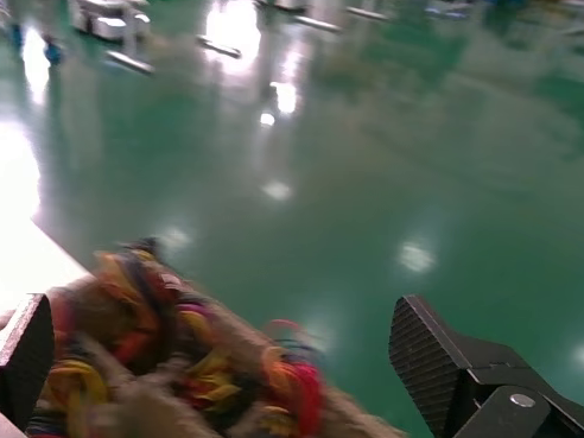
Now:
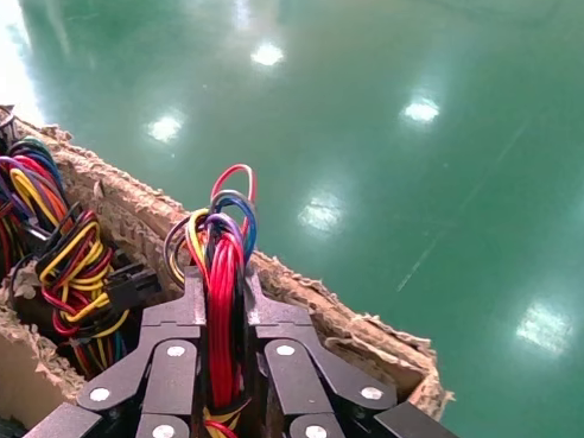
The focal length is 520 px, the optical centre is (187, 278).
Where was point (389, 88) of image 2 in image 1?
[384, 233]
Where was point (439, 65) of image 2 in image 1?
[430, 220]
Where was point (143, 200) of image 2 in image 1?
[245, 335]
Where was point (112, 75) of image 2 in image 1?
[144, 190]
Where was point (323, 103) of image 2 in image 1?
[327, 239]
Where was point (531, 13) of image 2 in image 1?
[510, 186]
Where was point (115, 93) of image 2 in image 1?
[146, 205]
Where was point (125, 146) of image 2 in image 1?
hidden
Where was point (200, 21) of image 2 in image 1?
[225, 154]
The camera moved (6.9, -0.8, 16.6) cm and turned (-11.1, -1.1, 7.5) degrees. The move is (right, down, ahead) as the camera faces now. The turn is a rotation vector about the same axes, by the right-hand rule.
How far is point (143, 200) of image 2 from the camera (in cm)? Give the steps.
In image 1: (245, 335)
Lens distortion: small
Corrected for the turn = (245, 335) rotated by (11.1, 1.1, -7.5) degrees = (255, 225)
Disparity in x = 255 − 143 = 112 px
Pixels from centre = 255 − 187 = 68 px
Depth = (focal length × move right − pixels from centre × move ahead) ÷ disparity = (520 × 6.9 − 68 × 16.6) ÷ 112 = (3588 − 1128.8) ÷ 112 = 2459.2 ÷ 112 = 22.0 cm
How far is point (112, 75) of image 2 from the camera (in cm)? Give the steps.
In image 1: (144, 190)
Lens distortion: small
Corrected for the turn = (144, 190) rotated by (11.1, 1.1, -7.5) degrees = (134, 88)
Disparity in x = 134 − 112 = 22 px
Pixels from centre = 134 − 187 = -53 px
Depth = (focal length × move right − pixels from centre × move ahead) ÷ disparity = (520 × 6.9 − (-53) × 16.6) ÷ 22 = (3588 − (-879.8)) ÷ 22 = 4467.8 ÷ 22 = 203.1 cm
